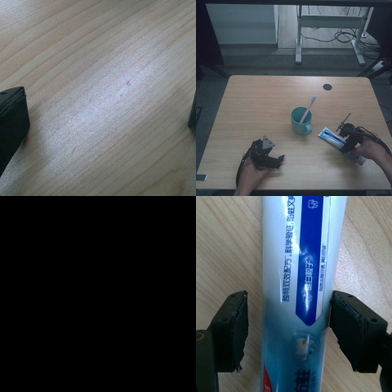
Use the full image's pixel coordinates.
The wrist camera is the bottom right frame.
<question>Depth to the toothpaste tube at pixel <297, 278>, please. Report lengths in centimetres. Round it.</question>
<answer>8cm</answer>
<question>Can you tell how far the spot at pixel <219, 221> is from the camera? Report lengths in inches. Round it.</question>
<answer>4in</answer>
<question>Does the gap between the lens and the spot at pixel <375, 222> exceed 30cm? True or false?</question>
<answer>False</answer>
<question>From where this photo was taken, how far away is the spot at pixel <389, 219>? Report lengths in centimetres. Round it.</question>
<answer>12cm</answer>
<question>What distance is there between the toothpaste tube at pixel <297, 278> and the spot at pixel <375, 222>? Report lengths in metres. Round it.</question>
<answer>0.08m</answer>
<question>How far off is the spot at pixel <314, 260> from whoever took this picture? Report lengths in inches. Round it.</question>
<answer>3in</answer>
